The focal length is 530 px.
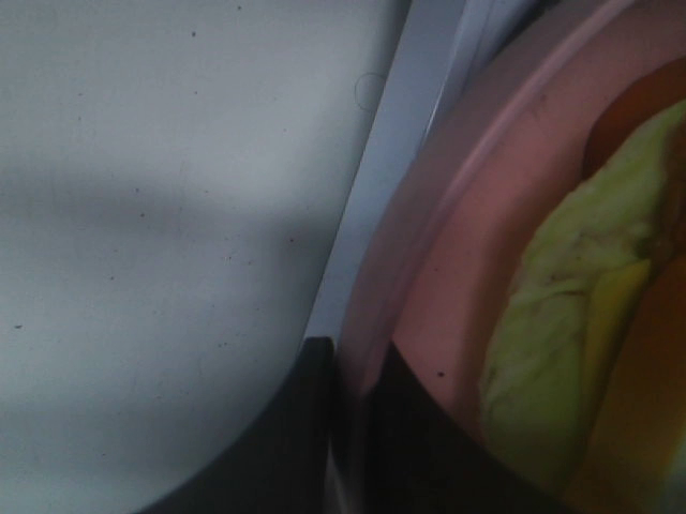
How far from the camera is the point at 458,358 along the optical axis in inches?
4.89

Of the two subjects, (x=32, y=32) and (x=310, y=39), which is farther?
(x=310, y=39)

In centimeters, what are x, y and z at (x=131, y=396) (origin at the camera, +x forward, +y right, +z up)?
(18.1, -7.1, -5.4)

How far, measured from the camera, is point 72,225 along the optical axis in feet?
0.528

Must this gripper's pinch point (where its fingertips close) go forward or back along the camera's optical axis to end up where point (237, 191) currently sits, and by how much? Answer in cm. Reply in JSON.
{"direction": "forward", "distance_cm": 6.0}

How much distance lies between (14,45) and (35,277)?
0.215 ft

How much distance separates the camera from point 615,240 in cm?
11.7

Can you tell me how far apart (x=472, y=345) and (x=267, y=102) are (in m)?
0.103

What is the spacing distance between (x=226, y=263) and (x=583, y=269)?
11.4 centimetres

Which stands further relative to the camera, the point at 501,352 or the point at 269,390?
the point at 269,390

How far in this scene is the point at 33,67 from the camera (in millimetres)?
149

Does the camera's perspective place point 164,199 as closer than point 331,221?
Yes

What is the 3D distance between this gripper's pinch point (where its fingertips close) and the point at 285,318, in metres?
0.082

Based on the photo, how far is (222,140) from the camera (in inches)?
6.85

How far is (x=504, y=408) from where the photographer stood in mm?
122

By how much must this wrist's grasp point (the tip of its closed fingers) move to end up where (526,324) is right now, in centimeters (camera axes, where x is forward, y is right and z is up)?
(0.1, 4.1, 1.1)

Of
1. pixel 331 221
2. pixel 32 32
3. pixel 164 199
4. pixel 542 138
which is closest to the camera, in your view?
pixel 542 138

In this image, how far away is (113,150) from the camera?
0.161 meters

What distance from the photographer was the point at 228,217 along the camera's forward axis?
18.1 centimetres

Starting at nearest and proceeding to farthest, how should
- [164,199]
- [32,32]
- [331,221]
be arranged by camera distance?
[32,32] < [164,199] < [331,221]

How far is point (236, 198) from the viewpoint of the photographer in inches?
7.10

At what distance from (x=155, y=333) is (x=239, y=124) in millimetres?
75

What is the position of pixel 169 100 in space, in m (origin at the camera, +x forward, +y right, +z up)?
(0.165, -0.053, 0.041)

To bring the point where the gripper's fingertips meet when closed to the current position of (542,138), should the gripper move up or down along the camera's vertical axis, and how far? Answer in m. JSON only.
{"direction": "up", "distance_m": 0.052}

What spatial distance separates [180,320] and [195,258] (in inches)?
0.88

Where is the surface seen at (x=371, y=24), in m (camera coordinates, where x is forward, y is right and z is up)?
(0.185, 0.010, 0.073)
